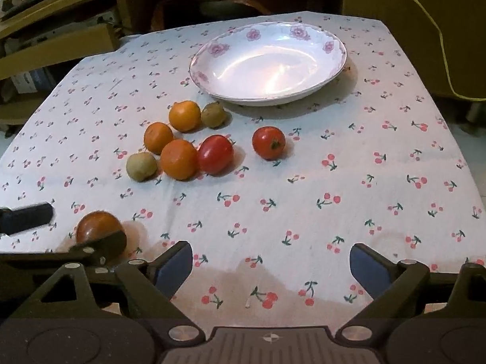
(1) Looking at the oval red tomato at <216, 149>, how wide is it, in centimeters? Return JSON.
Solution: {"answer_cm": 3.0}
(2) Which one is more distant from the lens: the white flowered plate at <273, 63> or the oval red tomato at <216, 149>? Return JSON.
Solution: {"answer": "white flowered plate"}
